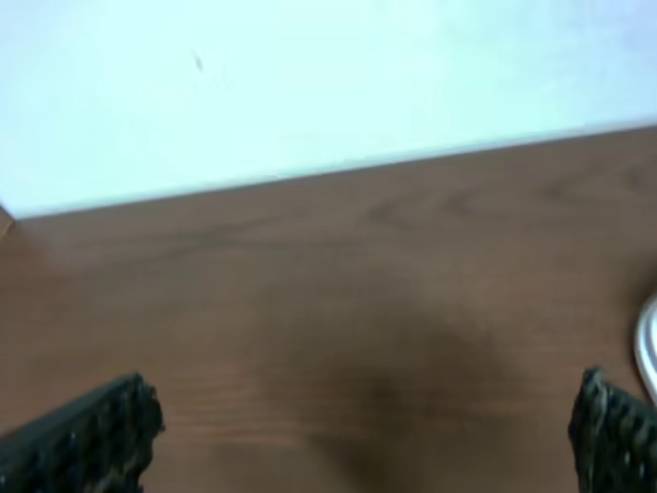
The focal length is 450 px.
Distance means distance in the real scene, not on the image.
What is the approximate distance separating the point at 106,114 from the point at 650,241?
0.610 m

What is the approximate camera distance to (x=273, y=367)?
1.317 ft

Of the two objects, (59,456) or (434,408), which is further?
(434,408)

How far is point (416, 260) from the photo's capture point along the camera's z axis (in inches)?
17.77

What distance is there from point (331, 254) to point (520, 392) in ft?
0.767

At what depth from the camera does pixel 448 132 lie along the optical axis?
54.2 centimetres

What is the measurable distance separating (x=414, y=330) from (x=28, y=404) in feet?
1.187

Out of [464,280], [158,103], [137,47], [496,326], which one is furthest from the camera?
[158,103]

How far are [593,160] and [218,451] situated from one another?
1.637ft

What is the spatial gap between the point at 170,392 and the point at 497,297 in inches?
12.08

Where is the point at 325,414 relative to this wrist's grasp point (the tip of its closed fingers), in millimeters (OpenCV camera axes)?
(-10, 102, 266)

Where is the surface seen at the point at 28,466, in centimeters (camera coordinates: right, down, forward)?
(-4.2, 3.1, 6.6)

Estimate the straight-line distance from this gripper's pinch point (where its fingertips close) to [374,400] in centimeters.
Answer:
28.1

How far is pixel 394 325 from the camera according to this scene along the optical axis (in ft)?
1.324

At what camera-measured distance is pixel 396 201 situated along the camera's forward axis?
1.709ft

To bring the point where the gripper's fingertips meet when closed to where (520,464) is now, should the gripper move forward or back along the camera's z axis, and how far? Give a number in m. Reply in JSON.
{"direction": "forward", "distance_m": 0.205}

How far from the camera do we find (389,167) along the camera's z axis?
0.568 m

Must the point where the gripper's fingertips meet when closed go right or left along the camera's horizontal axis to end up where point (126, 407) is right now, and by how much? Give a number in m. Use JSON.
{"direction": "left", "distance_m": 0.047}

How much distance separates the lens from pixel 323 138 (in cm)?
55.7

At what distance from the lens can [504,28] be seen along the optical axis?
1.489 ft

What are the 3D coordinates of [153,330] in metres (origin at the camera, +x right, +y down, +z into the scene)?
(-0.173, 0.084, 0.463)

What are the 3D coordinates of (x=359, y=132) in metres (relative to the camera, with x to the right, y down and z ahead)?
(0.039, -0.141, 0.547)

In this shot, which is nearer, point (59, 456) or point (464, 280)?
point (59, 456)

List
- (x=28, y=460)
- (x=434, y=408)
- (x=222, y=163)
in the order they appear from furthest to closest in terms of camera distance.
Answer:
(x=222, y=163) → (x=434, y=408) → (x=28, y=460)

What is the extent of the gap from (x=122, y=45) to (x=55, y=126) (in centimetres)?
14.7

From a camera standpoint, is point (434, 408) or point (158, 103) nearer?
point (434, 408)

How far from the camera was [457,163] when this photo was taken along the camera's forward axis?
21.51 inches
